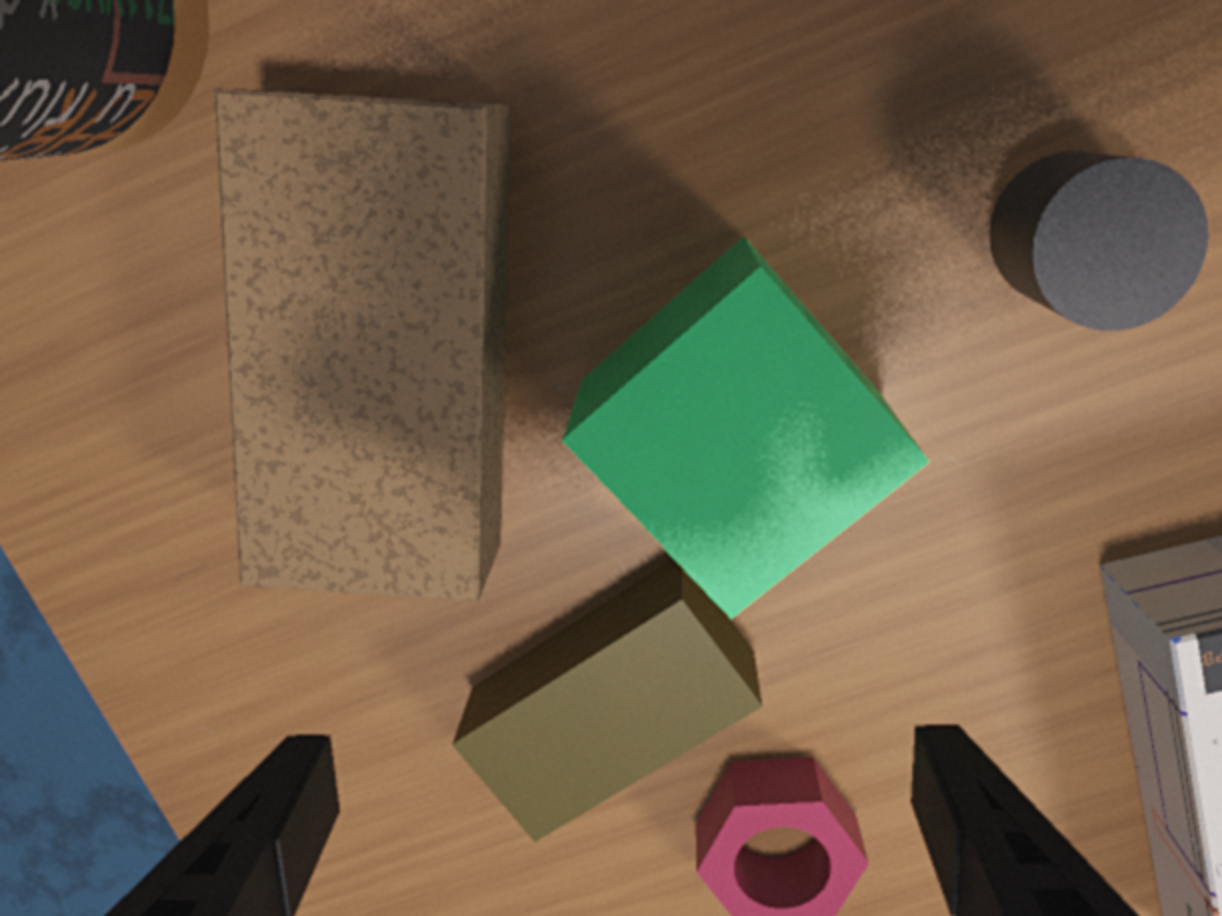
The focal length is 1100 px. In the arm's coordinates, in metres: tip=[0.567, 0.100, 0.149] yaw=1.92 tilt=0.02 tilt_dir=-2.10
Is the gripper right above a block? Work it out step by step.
Block: pixel (739, 431)
Going straight down, the gripper lands at: (646, 453)
Offset right in the image ~ 0.017 m
Offset up in the image ~ 0.017 m
Image right, in the arm's axes = (cos(yaw), sin(yaw)) = (cos(1.92), sin(1.92)) = (-0.342, 0.940)
Image up, in the arm's axes = (-sin(yaw), cos(yaw)) = (-0.940, -0.342)
Move = offset right * image right + offset up * image up = 0.017 * (-0.342, 0.940) + 0.017 * (-0.940, -0.342) = (-0.022, 0.010) m
Target = tip + move = (0.567, 0.100) + (-0.022, 0.010) = (0.545, 0.110) m
Distance to move = sqrt((-0.022)**2 + 0.010**2) = 0.024 m
Lined up (within 0.02 m)? 0.024 >= 0.02, so no
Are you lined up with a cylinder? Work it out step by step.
Cylinder: pixel (1101, 237)
Going straight down, the gripper lands at: (646, 453)
Offset right in the image ~ 0.079 m
Offset up in the image ~ 0.046 m
Image right, in the arm's axes = (cos(yaw), sin(yaw)) = (cos(1.92), sin(1.92)) = (-0.342, 0.940)
Image up, in the arm's axes = (-sin(yaw), cos(yaw)) = (-0.940, -0.342)
Move = offset right * image right + offset up * image up = 0.079 * (-0.342, 0.940) + 0.046 * (-0.940, -0.342) = (-0.070, 0.059) m
Target = tip + move = (0.567, 0.100) + (-0.070, 0.059) = (0.497, 0.159) m
Distance to move = sqrt((-0.070)**2 + 0.059**2) = 0.092 m
Lined up (within 0.02 m)? 0.092 >= 0.02, so no
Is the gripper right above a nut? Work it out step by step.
Nut: pixel (791, 877)
Going straight down, the gripper lands at: (646, 453)
Offset right in the image ~ 0.031 m
Offset up in the image ~ -0.100 m
Image right, in the arm's axes = (cos(yaw), sin(yaw)) = (cos(1.92), sin(1.92)) = (-0.342, 0.940)
Image up, in the arm's axes = (-sin(yaw), cos(yaw)) = (-0.940, -0.342)
Move = offset right * image right + offset up * image up = 0.031 * (-0.342, 0.940) + (-0.100) * (-0.940, -0.342) = (0.083, 0.063) m
Target = tip + move = (0.567, 0.100) + (0.083, 0.063) = (0.650, 0.163) m
Distance to move = sqrt(0.083**2 + 0.063**2) = 0.104 m
Lined up (within 0.02 m)? 0.104 >= 0.02, so no
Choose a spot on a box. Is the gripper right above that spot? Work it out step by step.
Box: pixel (365, 339)
Going straight down, the gripper lands at: (646, 453)
Offset right in the image ~ -0.047 m
Offset up in the image ~ 0.031 m
Image right, in the arm's axes = (cos(yaw), sin(yaw)) = (cos(1.92), sin(1.92)) = (-0.342, 0.940)
Image up, in the arm's axes = (-sin(yaw), cos(yaw)) = (-0.940, -0.342)
Move = offset right * image right + offset up * image up = -0.047 * (-0.342, 0.940) + 0.031 * (-0.940, -0.342) = (-0.013, -0.055) m
Target = tip + move = (0.567, 0.100) + (-0.013, -0.055) = (0.554, 0.045) m
Distance to move = sqrt((-0.013)**2 + (-0.055)**2) = 0.057 m
Lined up (within 0.02 m)? 0.057 >= 0.02, so no
